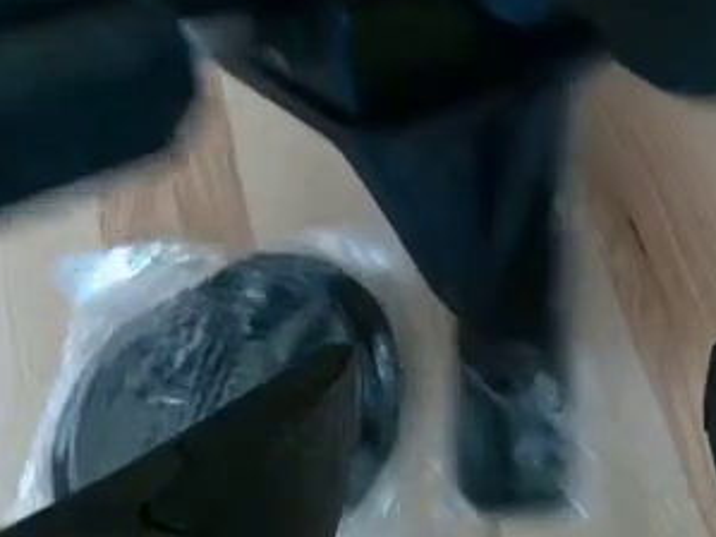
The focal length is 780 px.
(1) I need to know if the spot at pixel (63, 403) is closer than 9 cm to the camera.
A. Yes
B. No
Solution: B. No
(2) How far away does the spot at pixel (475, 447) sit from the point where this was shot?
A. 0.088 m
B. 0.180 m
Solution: B. 0.180 m
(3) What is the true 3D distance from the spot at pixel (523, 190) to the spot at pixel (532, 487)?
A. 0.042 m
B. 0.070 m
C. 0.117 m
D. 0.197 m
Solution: B. 0.070 m
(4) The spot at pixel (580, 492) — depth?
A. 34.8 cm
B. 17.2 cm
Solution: B. 17.2 cm
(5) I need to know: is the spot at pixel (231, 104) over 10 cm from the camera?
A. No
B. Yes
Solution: B. Yes
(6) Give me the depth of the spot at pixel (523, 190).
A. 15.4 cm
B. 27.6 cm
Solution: A. 15.4 cm
